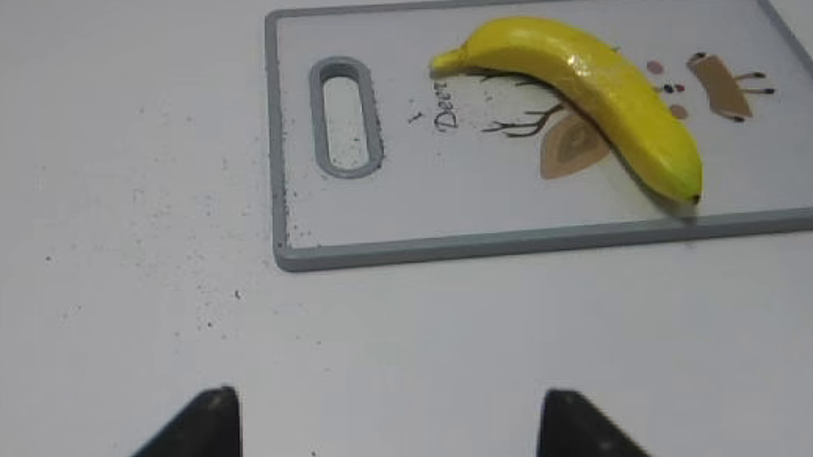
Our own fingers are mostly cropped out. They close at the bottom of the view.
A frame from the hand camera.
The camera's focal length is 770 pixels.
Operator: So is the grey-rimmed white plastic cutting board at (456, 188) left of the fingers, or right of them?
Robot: The answer is right.
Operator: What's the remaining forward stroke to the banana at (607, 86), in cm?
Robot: Roughly 36.2 cm.
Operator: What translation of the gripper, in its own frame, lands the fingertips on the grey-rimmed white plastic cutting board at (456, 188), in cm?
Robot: The gripper should go 4.4 cm to the right, 5.6 cm down and 33.5 cm forward.
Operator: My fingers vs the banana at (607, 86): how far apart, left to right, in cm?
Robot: About 13.3 cm to the right.
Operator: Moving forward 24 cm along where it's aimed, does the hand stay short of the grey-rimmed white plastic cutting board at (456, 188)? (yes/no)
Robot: Yes
